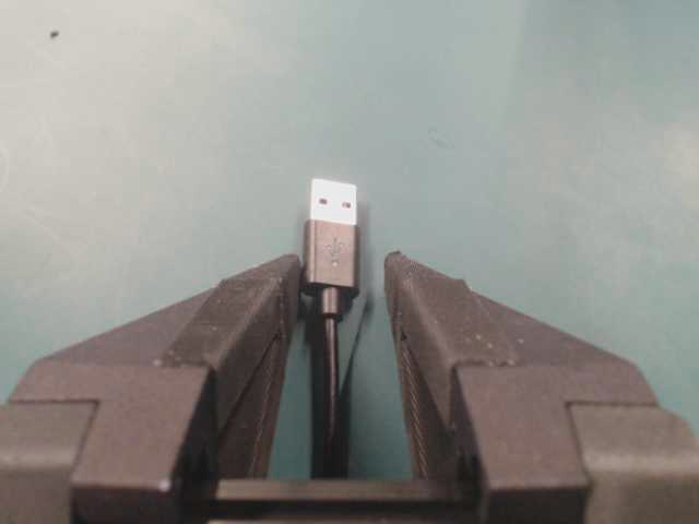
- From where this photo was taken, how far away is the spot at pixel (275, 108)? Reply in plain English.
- Estimated at 177 mm.
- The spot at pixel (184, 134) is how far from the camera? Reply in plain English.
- The spot at pixel (184, 134) sits about 175 mm away.
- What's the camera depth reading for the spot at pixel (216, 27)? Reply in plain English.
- Looks like 189 mm.
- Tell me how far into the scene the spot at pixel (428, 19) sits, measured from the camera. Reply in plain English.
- The spot at pixel (428, 19) sits about 185 mm away.
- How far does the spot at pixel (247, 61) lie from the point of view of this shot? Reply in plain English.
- 184 mm.
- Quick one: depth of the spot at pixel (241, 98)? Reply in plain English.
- Maybe 179 mm.
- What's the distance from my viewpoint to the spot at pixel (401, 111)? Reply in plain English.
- Roughly 172 mm.
